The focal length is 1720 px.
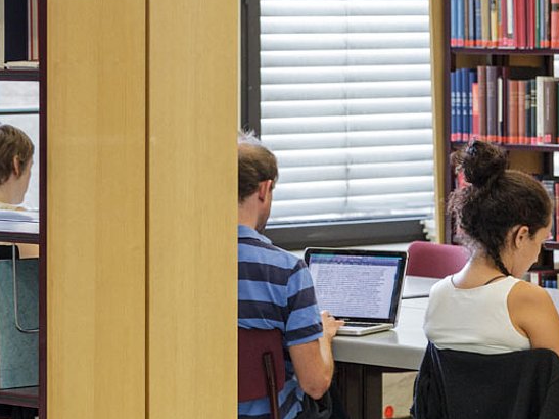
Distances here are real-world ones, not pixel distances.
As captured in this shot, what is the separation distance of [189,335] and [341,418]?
0.92 metres

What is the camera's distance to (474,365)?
3.88 metres

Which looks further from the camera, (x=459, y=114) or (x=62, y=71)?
(x=459, y=114)

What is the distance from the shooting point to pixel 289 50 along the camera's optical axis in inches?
281

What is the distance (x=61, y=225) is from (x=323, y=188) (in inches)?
148

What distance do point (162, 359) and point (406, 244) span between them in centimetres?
398

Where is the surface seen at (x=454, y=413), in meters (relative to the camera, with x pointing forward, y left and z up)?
(3.94, -0.40, -0.46)

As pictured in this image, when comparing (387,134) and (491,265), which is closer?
(491,265)

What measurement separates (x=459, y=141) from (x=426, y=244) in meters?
1.12

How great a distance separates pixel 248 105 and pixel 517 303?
127 inches

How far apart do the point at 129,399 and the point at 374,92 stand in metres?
3.92

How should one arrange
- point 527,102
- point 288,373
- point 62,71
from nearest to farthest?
point 62,71 < point 288,373 < point 527,102

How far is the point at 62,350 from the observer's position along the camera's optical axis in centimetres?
362

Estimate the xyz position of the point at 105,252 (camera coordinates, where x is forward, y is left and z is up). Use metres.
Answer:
(3.62, 0.37, -0.09)

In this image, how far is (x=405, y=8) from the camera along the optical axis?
7.44m

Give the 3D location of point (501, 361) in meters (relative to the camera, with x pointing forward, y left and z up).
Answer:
(3.84, -0.49, -0.34)

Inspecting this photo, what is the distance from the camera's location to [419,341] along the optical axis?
4.36 metres

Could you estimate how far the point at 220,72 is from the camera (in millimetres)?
3733

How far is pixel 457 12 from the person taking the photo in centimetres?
675

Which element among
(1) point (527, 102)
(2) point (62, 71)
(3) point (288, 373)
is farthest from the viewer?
(1) point (527, 102)

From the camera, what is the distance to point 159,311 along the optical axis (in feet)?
12.1

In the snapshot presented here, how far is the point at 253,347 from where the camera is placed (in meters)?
4.11

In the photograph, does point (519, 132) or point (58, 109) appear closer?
point (58, 109)
